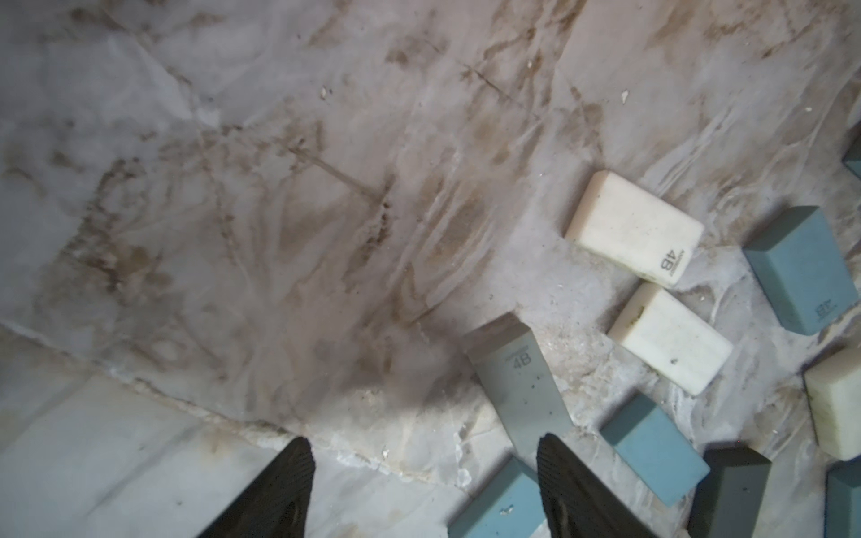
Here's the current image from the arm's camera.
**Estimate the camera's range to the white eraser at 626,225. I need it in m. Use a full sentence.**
The depth of the white eraser at 626,225 is 0.104 m.

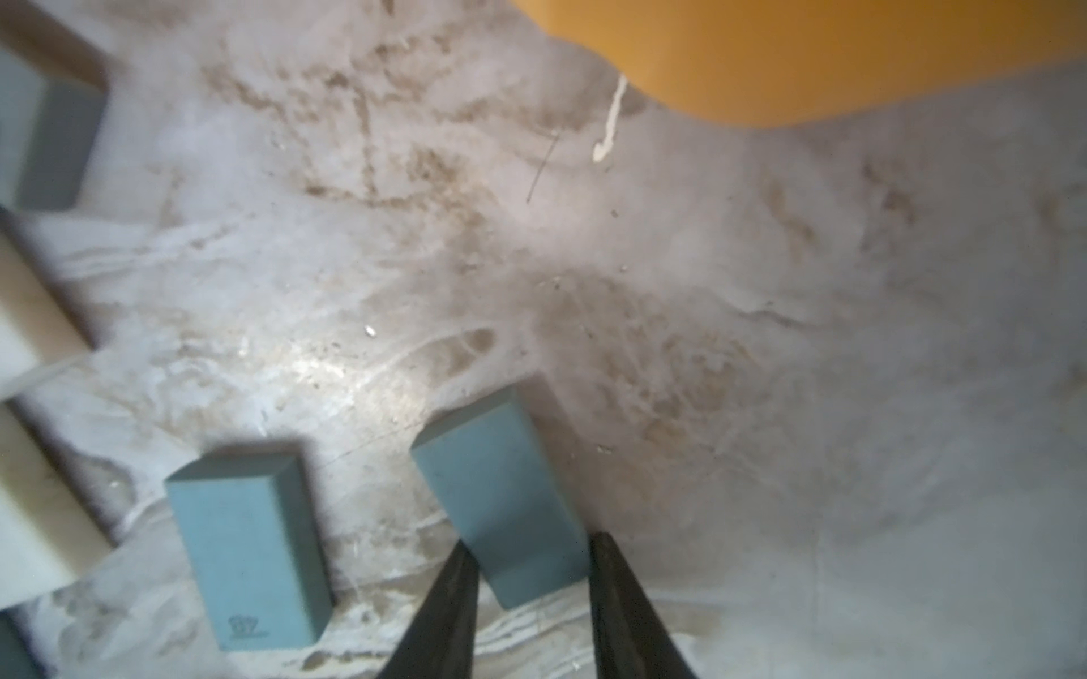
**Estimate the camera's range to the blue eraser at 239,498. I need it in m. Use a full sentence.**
The depth of the blue eraser at 239,498 is 0.081 m.

